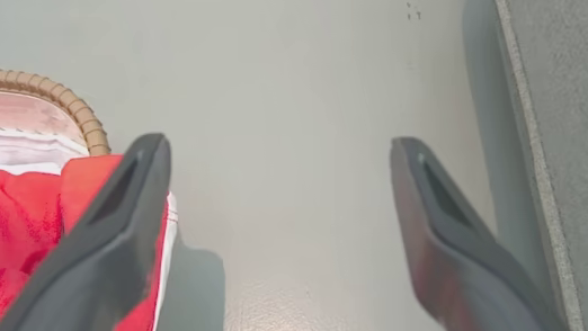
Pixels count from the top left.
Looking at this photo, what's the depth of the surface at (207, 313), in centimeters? About 38.8 cm from the camera.
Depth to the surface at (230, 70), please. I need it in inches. About 18.3 in from the camera.
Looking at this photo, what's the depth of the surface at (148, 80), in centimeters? It's 46.2 cm away.
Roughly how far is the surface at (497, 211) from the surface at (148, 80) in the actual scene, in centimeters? It comes to 29.3 cm.
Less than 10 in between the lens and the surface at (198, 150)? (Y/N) N
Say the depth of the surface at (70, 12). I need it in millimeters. Its depth is about 494 mm.
